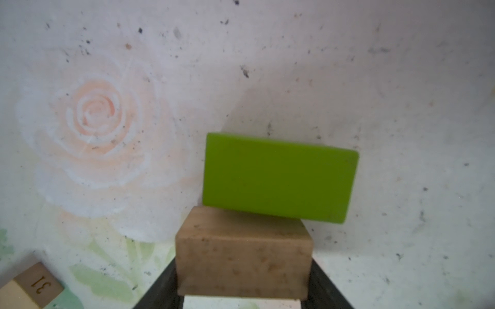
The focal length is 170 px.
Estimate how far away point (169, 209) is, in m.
0.108
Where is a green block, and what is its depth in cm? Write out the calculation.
Position in the image: (282, 178)
Endpoints: (204, 169), (351, 186)
Apparent size = √((351 − 204)² + (186 − 169)²) = 148 px
Physical size ≈ 6.0 cm
Distance from the camera = focal length × physical size / apparent size = 170 × 6.0 / 148 = 6.9 cm
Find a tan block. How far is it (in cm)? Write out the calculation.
Position in the image: (245, 254)
Endpoints: (176, 250), (311, 254)
Apparent size = √((311 − 176)² + (254 − 250)²) = 135 px
Physical size ≈ 5.7 cm
Distance from the camera = focal length × physical size / apparent size = 170 × 5.7 / 135 = 7.2 cm
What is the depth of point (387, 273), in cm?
10.8
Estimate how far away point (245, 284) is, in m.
0.076
